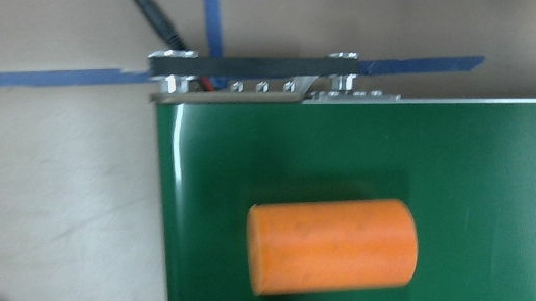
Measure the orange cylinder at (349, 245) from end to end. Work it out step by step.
True size ≈ 8.3 cm
Edge pixels: (248, 250), (416, 242)
Apparent size = √((416 - 248)² + (250 - 242)²) = 168 px
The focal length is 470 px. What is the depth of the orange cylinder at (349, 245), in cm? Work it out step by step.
Depth = focal length × true size / apparent size = 470 × 8.3 / 168 = 23.2 cm
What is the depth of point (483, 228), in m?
0.281
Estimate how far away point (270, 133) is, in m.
0.257
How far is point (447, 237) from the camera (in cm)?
28.0
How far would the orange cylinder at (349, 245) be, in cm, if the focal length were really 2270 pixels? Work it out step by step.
Depth = focal length × true size / apparent size = 2270 × 8.3 / 168 = 112.1 cm
